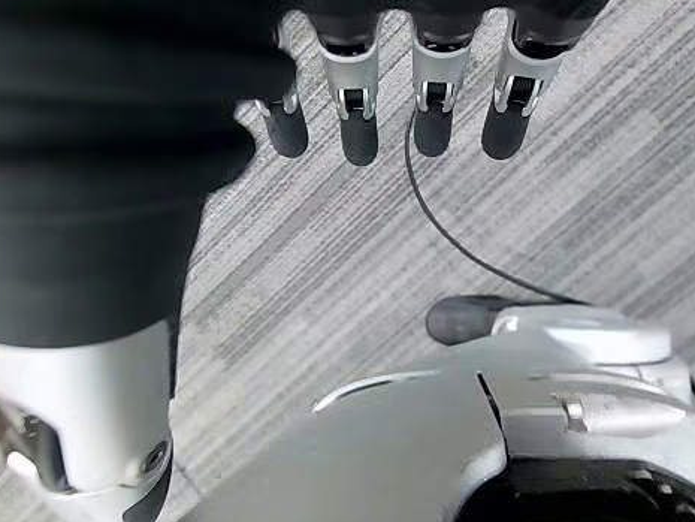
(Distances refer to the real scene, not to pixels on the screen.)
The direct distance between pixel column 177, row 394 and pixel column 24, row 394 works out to 691 millimeters.
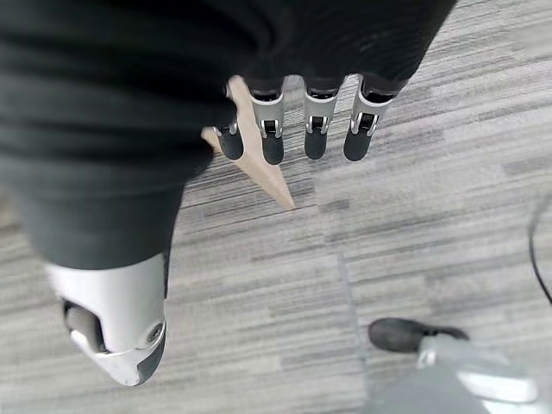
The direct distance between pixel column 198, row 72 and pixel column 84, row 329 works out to 75 millimeters.
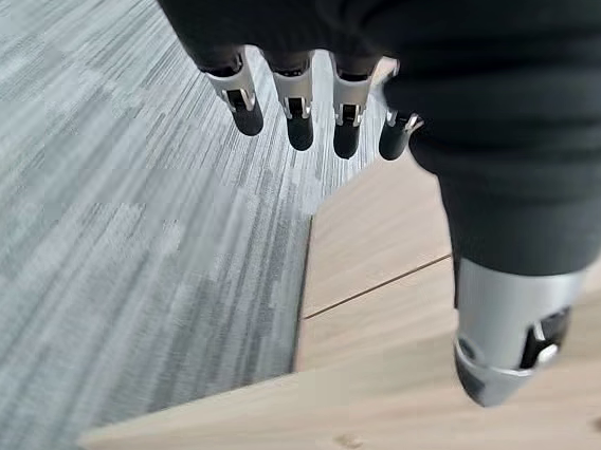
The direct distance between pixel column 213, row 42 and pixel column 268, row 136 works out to 1168 millimeters.
